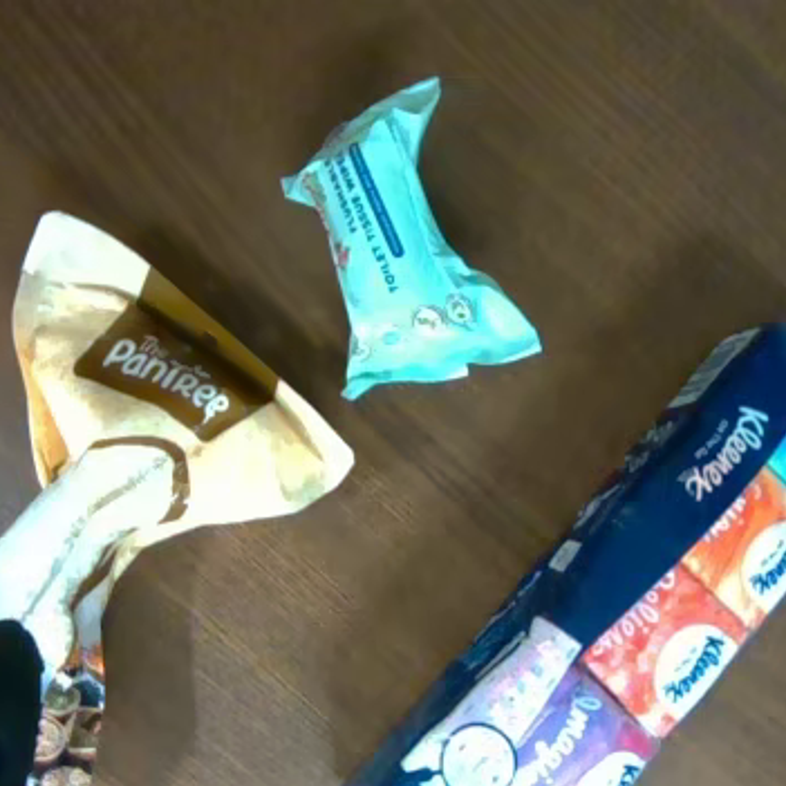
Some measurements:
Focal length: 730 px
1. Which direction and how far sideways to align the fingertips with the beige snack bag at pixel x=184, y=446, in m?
Left 0.097 m.
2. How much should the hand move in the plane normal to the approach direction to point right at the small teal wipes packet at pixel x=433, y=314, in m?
Left 0.005 m, down 0.020 m.
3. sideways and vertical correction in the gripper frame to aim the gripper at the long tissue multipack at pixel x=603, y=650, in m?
Right 0.058 m, down 0.127 m.
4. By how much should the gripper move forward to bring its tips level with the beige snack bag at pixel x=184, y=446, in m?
Around 0.165 m.
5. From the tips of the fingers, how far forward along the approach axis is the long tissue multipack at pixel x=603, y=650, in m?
Around 0.131 m.
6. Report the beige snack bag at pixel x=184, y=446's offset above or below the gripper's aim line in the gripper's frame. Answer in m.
Down 0.061 m.
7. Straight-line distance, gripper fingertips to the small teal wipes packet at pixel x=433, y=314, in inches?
Around 7.8 in.
